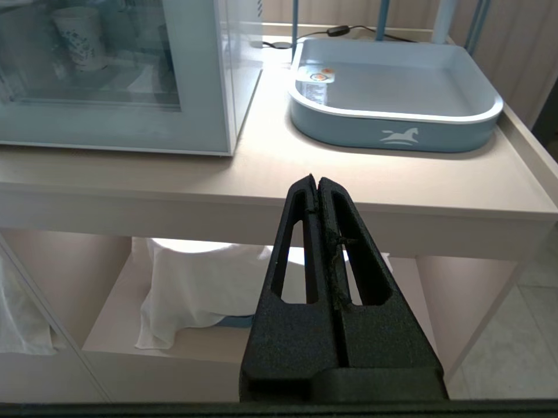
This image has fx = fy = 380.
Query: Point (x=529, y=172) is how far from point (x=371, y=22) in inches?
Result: 26.1
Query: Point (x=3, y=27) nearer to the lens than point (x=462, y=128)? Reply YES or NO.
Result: YES
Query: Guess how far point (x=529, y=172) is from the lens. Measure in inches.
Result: 20.9
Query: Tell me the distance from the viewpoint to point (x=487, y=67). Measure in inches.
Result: 39.8
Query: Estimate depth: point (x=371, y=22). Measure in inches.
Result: 39.5
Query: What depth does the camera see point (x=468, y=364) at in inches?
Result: 50.5
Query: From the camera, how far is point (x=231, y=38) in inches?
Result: 18.7
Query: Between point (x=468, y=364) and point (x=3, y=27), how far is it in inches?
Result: 58.9
